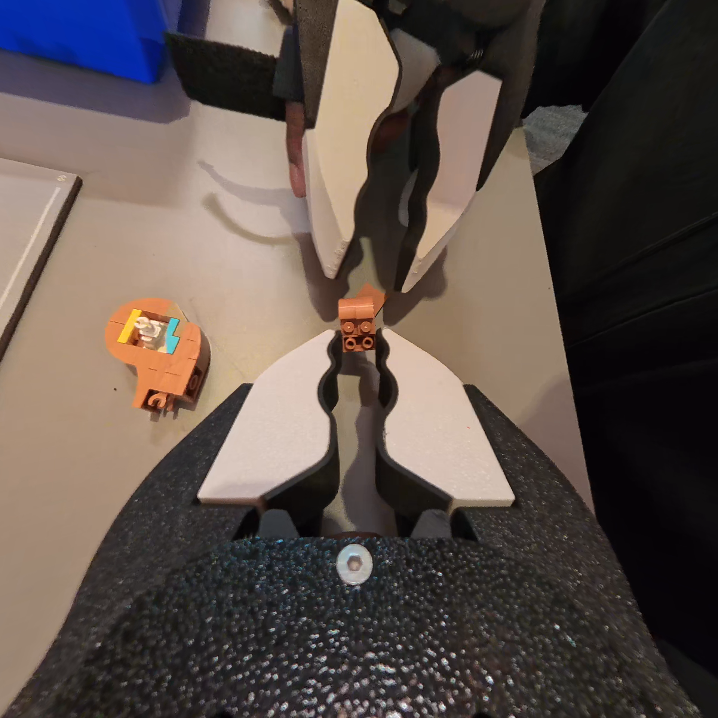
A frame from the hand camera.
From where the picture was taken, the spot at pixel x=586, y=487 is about 0.179 m away.
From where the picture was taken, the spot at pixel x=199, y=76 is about 0.122 m away.
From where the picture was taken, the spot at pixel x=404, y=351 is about 0.110 m away.
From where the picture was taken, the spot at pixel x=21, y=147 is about 0.155 m away.
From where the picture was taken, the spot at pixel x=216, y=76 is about 0.122 m away.
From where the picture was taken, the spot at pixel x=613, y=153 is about 0.200 m away.
